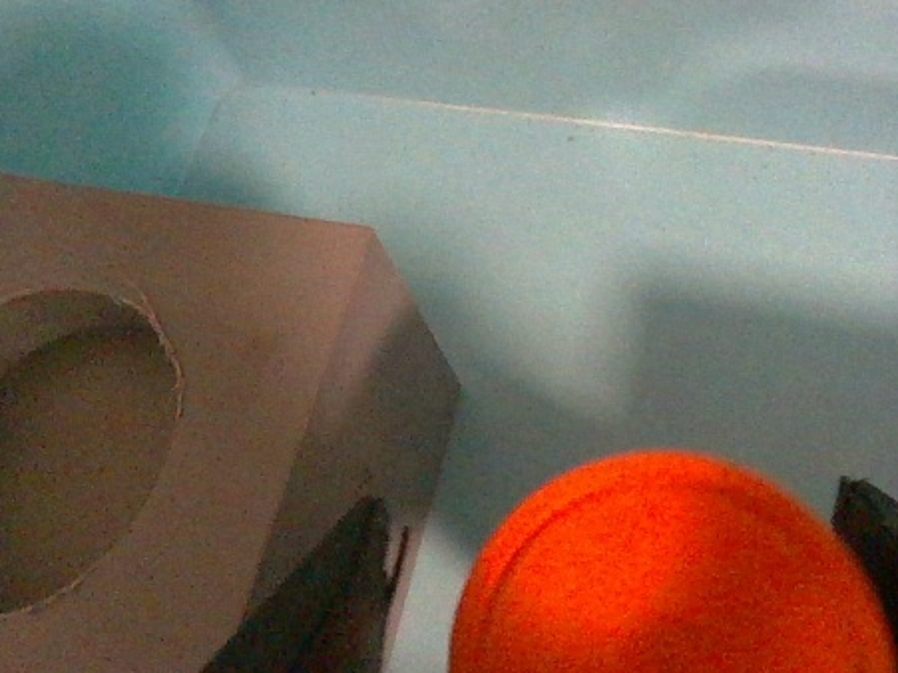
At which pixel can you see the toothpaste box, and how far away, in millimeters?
Can't see any toothpaste box.
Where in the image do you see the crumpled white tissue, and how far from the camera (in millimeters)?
No crumpled white tissue visible.
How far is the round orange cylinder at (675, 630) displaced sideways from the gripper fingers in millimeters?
right 9
